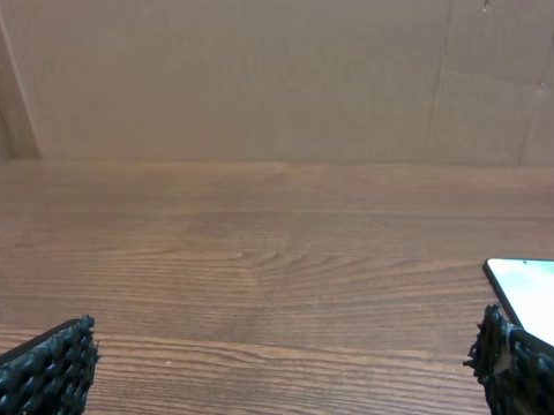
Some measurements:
lens-to-point 31,272 distance (centimeters): 38.9
sensor-to-point 376,133 distance (centimeters): 59.2
point 261,189 distance from viewpoint (centimeters): 53.8
point 396,84 z distance from camera (centimeters): 55.6
